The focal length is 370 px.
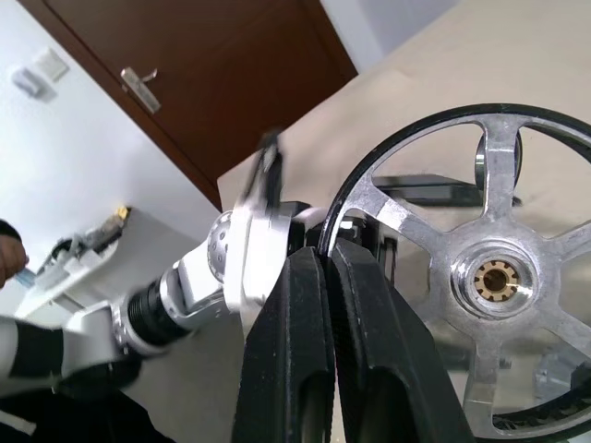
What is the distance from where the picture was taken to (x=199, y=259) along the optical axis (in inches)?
11.37

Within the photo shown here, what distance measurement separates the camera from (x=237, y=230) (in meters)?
0.157

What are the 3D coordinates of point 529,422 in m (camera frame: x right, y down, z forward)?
(0.062, 0.054, 0.095)

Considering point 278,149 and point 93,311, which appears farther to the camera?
point 93,311

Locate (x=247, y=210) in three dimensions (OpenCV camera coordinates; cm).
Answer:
(-2.1, -0.4, 15.9)

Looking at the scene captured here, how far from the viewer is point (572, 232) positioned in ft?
0.312

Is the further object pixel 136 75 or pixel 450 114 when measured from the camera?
pixel 136 75

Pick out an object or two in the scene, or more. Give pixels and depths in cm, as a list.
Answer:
- spoked rotor (488, 276): 9.7 cm

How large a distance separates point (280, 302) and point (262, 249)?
0.092 m

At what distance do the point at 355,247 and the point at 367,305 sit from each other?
0.022m

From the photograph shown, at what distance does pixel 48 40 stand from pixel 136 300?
115.0cm

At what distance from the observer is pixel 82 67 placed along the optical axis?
1.119 meters

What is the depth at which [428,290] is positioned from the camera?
0.103 m

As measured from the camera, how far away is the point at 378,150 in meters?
0.096

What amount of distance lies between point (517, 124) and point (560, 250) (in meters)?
0.035

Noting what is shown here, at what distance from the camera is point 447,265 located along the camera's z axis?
98 mm

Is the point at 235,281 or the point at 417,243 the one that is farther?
the point at 235,281

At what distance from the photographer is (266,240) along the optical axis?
0.528ft
